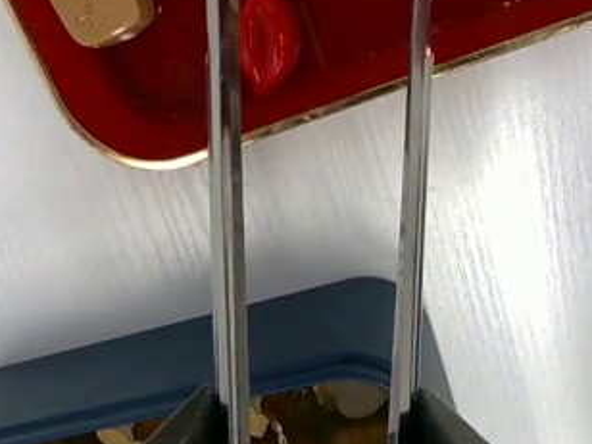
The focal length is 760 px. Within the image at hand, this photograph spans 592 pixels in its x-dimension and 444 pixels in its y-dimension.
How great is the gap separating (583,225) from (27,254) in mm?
188

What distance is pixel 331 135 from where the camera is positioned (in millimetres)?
238

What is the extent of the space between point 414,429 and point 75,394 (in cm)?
15.0

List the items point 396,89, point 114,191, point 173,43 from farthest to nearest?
point 114,191, point 173,43, point 396,89

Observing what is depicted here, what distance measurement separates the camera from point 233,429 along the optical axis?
5.33 inches

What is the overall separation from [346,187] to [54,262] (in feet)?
0.353

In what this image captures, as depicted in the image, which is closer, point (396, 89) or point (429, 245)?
point (396, 89)

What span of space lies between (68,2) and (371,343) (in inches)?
5.06

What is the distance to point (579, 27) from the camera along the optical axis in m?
0.198

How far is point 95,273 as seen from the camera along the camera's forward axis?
269 mm

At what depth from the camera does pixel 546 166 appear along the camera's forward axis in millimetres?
230

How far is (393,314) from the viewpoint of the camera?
0.783 feet

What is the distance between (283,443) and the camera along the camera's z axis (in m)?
0.231

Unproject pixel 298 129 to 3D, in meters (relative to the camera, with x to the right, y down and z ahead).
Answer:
(0.001, -0.028, 0.239)

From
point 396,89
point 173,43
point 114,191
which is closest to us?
point 396,89

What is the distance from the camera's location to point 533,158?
9.06 inches

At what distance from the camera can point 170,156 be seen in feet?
0.747

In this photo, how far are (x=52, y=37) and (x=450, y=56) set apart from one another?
11.3cm

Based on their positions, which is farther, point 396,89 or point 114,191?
point 114,191

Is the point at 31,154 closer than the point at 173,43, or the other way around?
the point at 173,43

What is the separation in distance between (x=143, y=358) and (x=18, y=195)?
0.071m

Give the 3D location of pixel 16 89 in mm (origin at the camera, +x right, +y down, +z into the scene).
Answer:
(-89, -41, 250)

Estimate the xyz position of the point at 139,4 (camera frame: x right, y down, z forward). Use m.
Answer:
(-0.044, -0.060, 0.222)
